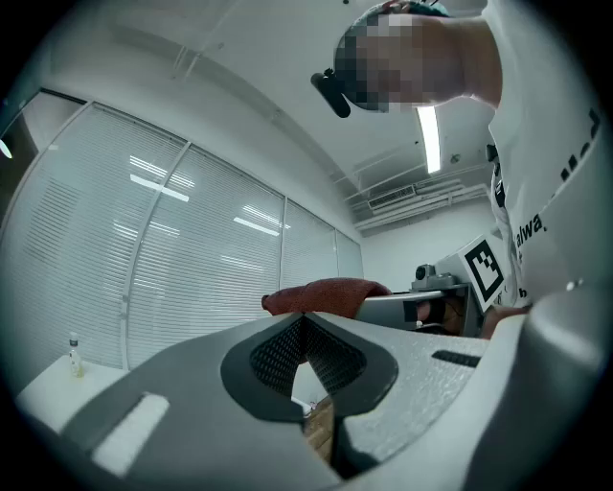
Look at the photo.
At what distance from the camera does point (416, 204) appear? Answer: Roughly 203.8 centimeters.
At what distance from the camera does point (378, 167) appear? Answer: Roughly 203.3 centimeters.
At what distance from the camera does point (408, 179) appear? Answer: Roughly 216.7 centimeters.
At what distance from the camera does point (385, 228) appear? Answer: Roughly 274.1 centimeters.
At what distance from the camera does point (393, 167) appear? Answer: Roughly 199.1 centimeters.
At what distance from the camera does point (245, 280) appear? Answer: Roughly 92.2 centimeters.
